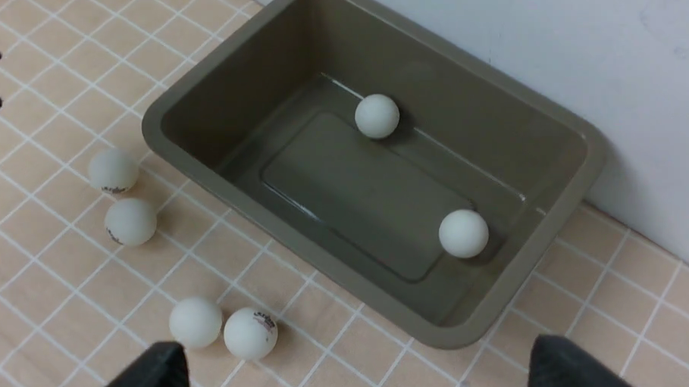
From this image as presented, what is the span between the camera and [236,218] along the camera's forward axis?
590 millimetres

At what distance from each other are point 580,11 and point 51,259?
1.478ft

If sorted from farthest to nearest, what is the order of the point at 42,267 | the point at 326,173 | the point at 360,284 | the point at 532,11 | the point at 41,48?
the point at 41,48
the point at 326,173
the point at 42,267
the point at 532,11
the point at 360,284

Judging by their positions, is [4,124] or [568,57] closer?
[568,57]

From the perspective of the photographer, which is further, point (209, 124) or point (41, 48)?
point (41, 48)

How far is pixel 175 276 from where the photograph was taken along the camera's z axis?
0.560 m

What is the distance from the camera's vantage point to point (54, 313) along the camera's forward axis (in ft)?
1.772

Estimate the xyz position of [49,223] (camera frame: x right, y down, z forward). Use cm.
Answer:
(-24.9, 2.6, 58.0)

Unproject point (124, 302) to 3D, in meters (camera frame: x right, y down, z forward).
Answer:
(-0.176, 0.087, 0.547)

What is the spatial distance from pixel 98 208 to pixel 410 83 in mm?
294

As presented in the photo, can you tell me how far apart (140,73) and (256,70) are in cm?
13.4

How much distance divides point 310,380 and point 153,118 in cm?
23.5

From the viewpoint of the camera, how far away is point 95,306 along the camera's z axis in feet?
1.786

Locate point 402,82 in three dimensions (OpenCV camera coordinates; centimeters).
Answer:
(5.2, -10.0, 62.2)

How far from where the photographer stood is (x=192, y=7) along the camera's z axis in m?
0.714

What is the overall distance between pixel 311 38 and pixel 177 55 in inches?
5.43

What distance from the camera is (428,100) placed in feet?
2.029

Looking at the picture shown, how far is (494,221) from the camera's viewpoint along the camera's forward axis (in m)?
0.600

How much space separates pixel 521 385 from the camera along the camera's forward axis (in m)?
0.527

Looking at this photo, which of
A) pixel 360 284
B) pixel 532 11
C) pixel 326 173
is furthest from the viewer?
pixel 326 173

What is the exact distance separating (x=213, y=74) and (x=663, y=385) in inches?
16.98

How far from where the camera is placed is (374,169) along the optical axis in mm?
622

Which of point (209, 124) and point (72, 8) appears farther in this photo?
point (72, 8)
